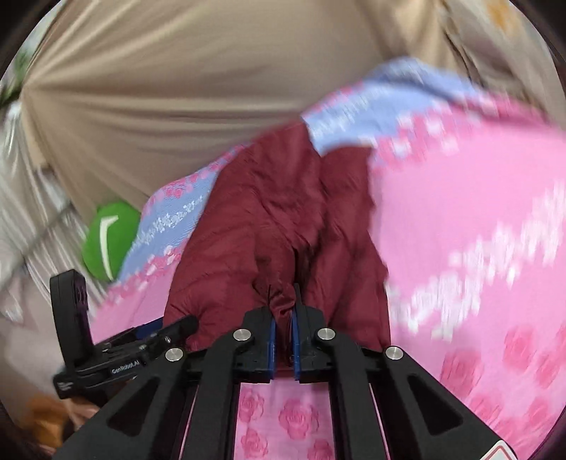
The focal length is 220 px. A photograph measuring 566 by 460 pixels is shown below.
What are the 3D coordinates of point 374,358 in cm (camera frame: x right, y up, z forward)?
(3.4, -4.5, 6.9)

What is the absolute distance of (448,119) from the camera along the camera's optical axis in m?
0.269

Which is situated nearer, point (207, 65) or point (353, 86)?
point (207, 65)

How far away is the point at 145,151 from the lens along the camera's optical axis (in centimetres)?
59.2

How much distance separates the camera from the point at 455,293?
0.452 ft

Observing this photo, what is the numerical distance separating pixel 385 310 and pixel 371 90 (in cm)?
51.6

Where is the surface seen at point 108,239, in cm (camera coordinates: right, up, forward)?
(-73.5, 0.0, 69.8)

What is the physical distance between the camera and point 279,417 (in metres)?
0.139

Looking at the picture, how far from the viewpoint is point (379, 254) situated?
0.653 feet

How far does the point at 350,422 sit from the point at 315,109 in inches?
25.56

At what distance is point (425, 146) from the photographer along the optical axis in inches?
10.82

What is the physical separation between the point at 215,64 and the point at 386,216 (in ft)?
1.759

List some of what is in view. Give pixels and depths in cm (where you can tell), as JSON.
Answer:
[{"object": "jacket", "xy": [268, 219]}, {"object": "green cushion", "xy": [109, 241], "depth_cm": 70.1}]

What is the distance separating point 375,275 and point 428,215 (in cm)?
10.4

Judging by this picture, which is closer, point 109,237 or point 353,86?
point 353,86

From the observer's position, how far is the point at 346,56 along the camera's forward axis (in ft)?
1.336

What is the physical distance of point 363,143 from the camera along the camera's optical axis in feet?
1.201

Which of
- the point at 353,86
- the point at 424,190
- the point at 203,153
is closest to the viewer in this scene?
the point at 424,190
